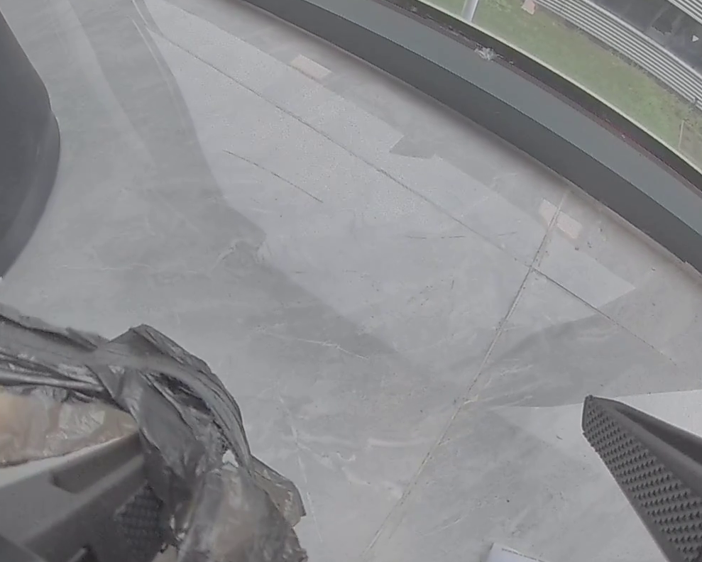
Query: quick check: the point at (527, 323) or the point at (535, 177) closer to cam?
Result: Should be the point at (527, 323).
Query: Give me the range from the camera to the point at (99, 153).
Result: It's roughly 32.1 cm from the lens.
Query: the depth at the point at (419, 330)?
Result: Roughly 28.9 cm from the viewpoint.
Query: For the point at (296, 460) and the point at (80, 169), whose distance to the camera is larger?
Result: the point at (80, 169)
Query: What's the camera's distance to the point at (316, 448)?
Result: 25.7 cm from the camera.
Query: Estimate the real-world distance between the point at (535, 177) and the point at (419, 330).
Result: 21.5 cm or so.
